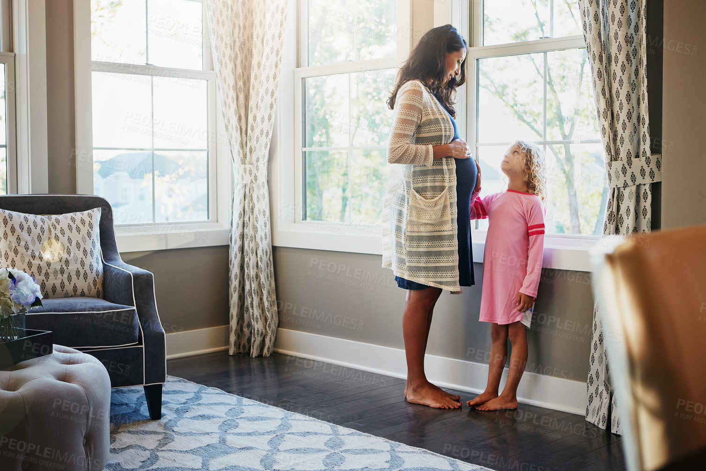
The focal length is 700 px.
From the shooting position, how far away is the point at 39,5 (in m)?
3.85

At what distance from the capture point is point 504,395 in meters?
3.34

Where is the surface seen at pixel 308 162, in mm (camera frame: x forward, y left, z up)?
(4597, 295, 478)

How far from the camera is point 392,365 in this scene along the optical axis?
159 inches

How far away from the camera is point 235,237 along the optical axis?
4568 mm

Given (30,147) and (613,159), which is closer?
(613,159)

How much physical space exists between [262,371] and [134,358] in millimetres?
1187

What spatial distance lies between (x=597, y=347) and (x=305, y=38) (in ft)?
8.81

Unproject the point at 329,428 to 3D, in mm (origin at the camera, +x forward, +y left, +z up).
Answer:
(3067, 104, -838)

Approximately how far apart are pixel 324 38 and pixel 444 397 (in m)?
2.38

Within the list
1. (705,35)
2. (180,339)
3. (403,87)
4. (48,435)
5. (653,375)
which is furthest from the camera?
(180,339)

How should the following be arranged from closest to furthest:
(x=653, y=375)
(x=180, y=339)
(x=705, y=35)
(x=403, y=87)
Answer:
(x=653, y=375) → (x=705, y=35) → (x=403, y=87) → (x=180, y=339)

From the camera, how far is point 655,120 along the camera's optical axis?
3081mm

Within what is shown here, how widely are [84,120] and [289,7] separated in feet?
4.87

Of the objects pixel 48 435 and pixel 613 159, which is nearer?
pixel 48 435

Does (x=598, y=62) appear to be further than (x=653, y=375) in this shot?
Yes

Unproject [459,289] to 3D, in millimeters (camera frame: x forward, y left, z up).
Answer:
(3295, -498, -252)

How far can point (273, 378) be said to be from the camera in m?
3.95

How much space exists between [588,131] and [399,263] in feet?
3.60

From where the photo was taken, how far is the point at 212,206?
15.6ft

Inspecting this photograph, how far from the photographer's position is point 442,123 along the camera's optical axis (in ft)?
10.9

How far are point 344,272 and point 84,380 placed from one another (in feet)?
7.28

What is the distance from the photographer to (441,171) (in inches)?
130
